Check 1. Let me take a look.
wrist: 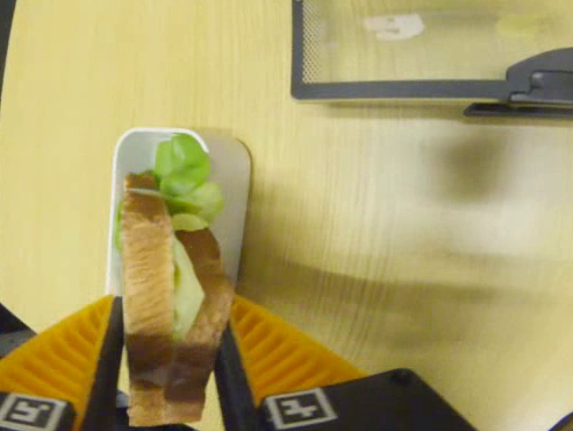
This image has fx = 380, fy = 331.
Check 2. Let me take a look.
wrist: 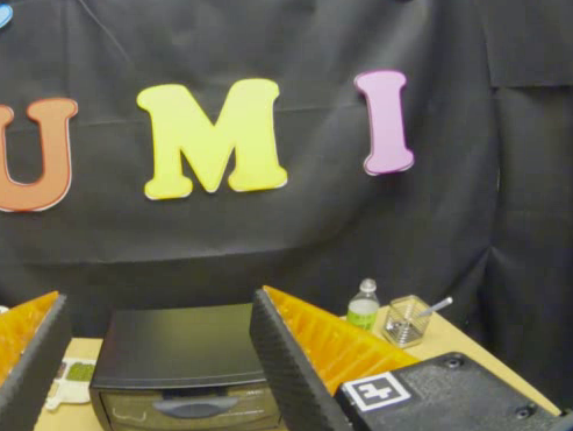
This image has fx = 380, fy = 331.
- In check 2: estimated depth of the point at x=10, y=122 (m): 0.68
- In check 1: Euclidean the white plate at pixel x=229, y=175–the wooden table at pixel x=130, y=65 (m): 0.15
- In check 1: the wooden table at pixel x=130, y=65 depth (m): 0.25
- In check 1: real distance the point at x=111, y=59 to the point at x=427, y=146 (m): 0.25
